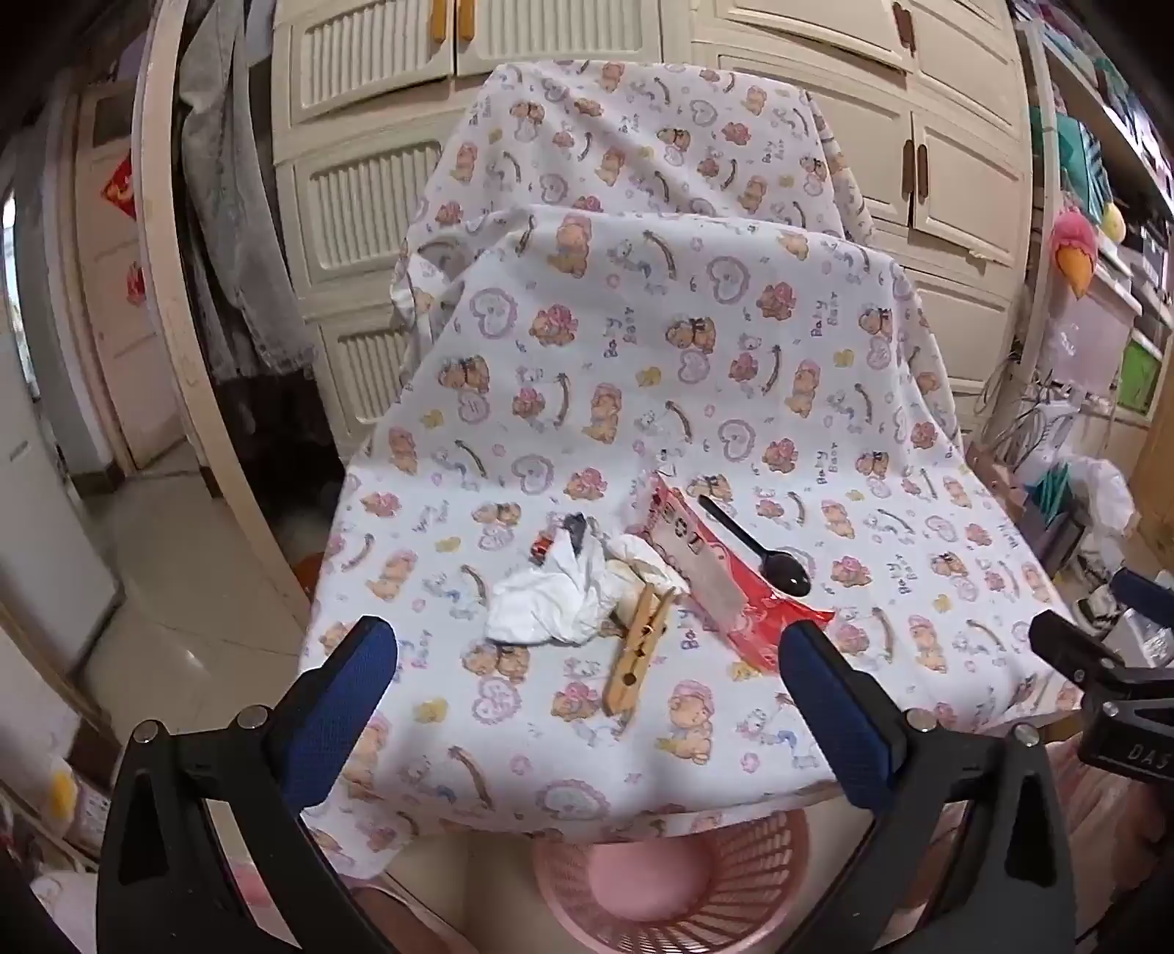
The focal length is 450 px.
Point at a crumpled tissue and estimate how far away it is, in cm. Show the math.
Position in the image: (555, 599)
Opposite edges: (505, 643), (605, 558)
Span in pixels = √((605 - 505)² + (643 - 558)²) = 131 px
Actual span ≈ 7.2 cm
Distance = focal length × actual span / span in pixels = 450 × 7.2 / 131 = 24.7 cm
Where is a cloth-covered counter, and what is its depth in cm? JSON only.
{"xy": [661, 382], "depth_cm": 33.0}
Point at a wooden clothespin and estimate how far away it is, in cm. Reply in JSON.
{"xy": [637, 650], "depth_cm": 21.1}
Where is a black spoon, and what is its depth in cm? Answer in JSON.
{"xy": [770, 560], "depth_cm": 28.0}
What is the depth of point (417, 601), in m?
0.27
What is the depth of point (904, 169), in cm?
44.1
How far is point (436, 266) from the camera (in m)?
0.35
